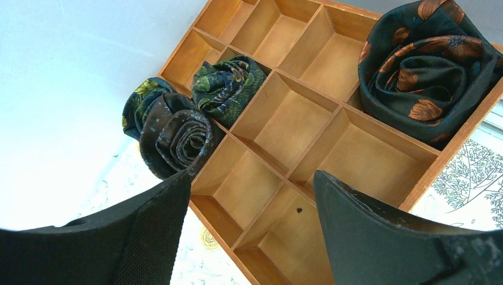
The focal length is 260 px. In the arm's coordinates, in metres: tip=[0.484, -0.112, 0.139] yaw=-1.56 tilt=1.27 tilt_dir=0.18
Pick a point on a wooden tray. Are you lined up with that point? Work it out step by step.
Wooden tray: at (302, 130)
Going straight down, the gripper lands at: (304, 197)
Error right in the picture ~ -0.008 m
Error up in the picture ~ 0.079 m
Picture right, in the arm's axes = (cos(yaw), sin(yaw)) = (cos(-1.56), sin(-1.56)) = (0.011, -1.000)
Picture up, in the arm's axes = (-sin(yaw), cos(yaw)) = (1.000, 0.011)
Move = error right * picture right + error up * picture up = -0.008 * (0.011, -1.000) + 0.079 * (1.000, 0.011) = (0.079, 0.009) m
New position = tip + move = (0.484, -0.112) + (0.079, 0.009) = (0.563, -0.103) m
Distance to move = sqrt(0.079**2 + 0.009**2) = 0.080 m
Lined up (within 0.02 m)? 0.080 >= 0.02, so no
